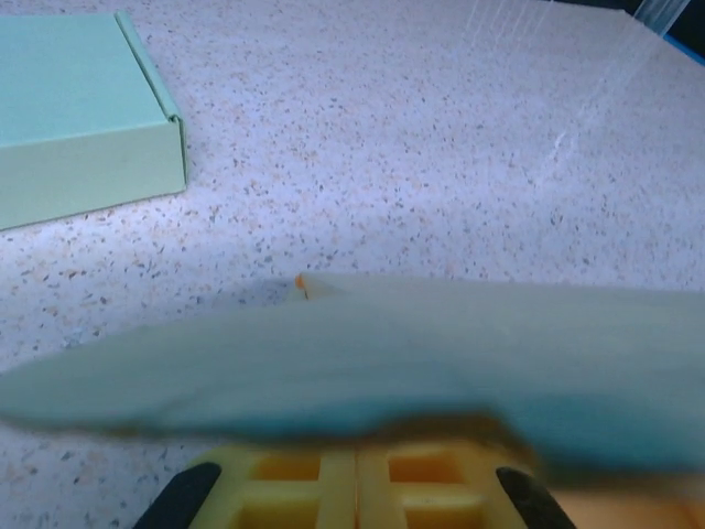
Measured from the camera, pixel column 653, row 63 is 488 mm away.
The photo places pixel column 560, row 104 at a depth of 369 mm.
The distance separating pixel column 129, row 90 and pixel column 77, row 176 is roughly 45 mm.
Relative to the camera, pixel column 263, row 222 sits at a depth of 213 mm.
